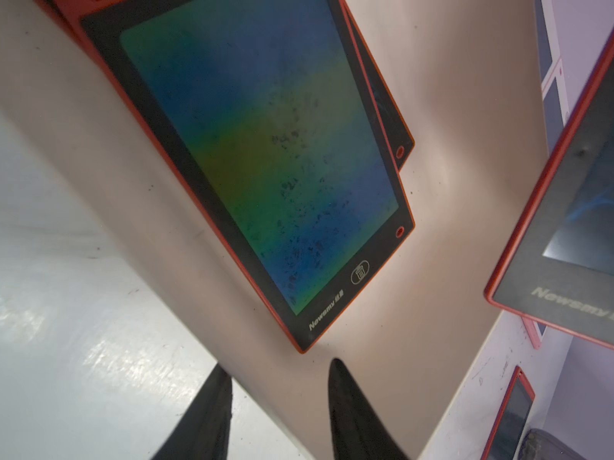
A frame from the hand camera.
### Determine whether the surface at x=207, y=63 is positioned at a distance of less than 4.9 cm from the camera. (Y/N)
N.

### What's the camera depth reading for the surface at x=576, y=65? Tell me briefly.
The depth of the surface at x=576, y=65 is 43.5 cm.

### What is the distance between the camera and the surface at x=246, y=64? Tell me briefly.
Seen from the camera, the surface at x=246, y=64 lies at a depth of 12.5 cm.

